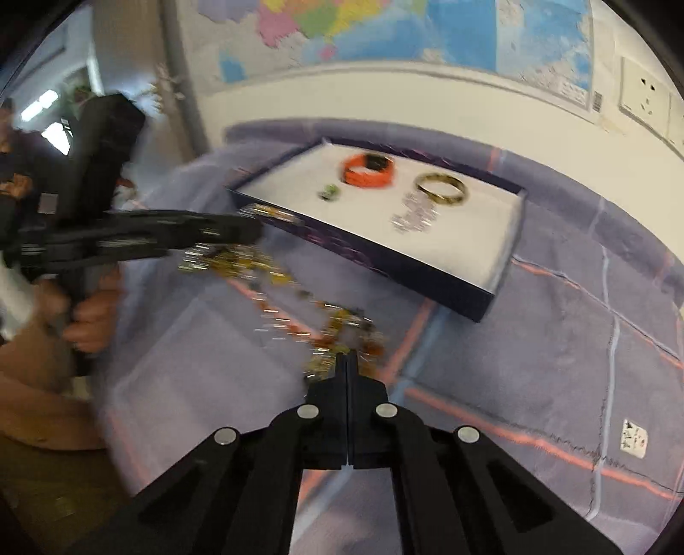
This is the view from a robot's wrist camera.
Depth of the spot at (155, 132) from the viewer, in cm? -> around 54.3 cm
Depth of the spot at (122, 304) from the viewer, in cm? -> around 21.1 cm
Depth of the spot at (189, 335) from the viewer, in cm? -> around 18.1 cm
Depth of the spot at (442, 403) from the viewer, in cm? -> around 13.4 cm
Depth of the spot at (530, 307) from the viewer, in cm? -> around 16.7 cm
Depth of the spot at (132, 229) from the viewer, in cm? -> around 9.7 cm
